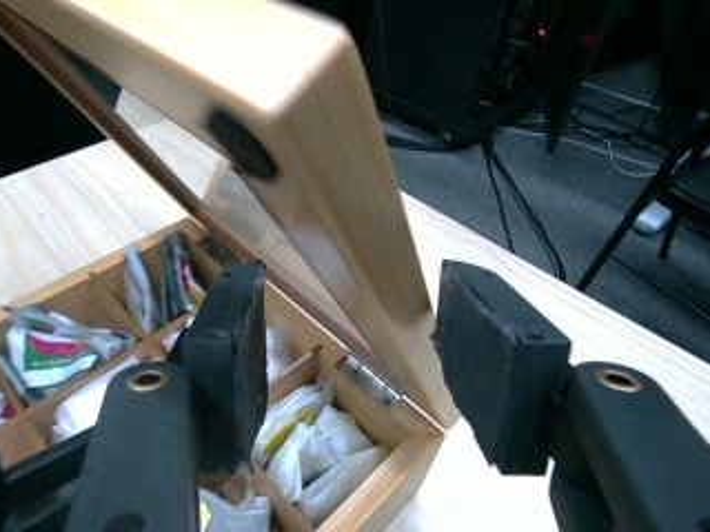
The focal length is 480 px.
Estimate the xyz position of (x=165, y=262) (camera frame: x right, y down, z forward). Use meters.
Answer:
(-0.122, -0.002, 0.299)

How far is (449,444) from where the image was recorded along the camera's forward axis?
0.319 meters

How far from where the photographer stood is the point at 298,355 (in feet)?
0.932

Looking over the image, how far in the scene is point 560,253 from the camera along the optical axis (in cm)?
144.3

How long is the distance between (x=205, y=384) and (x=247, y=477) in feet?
0.593

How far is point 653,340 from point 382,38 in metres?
1.501

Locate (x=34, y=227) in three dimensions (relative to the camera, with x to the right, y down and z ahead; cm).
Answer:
(-30.1, -3.7, 42.5)

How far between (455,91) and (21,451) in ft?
5.417

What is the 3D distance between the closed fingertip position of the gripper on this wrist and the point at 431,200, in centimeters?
149.6

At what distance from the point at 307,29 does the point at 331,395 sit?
244 millimetres

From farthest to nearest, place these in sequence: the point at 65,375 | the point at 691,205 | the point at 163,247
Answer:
the point at 691,205
the point at 163,247
the point at 65,375

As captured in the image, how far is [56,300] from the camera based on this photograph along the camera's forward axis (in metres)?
0.281

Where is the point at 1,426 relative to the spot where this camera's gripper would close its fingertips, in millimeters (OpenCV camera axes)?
(-169, 72, 104)

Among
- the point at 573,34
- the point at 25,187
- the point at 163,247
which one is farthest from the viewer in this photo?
the point at 573,34

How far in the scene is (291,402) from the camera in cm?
26.0

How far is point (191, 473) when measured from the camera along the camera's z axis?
0.050 m

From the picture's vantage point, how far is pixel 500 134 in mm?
1930

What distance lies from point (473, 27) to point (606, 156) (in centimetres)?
74.5

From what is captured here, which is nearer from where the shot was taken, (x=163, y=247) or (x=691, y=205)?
(x=163, y=247)

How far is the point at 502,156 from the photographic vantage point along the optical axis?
180.7 cm

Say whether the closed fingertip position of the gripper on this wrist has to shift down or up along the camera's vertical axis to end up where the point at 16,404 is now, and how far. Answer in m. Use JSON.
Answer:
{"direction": "down", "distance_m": 0.063}

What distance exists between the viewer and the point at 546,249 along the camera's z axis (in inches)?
57.18

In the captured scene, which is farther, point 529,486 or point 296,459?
point 529,486

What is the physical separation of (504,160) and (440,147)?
0.238 m

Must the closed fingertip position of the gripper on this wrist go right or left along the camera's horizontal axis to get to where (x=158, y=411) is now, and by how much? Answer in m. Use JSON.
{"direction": "left", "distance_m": 0.022}

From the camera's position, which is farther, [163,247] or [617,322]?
[617,322]

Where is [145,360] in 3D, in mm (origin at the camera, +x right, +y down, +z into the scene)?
(-119, 53, 263)
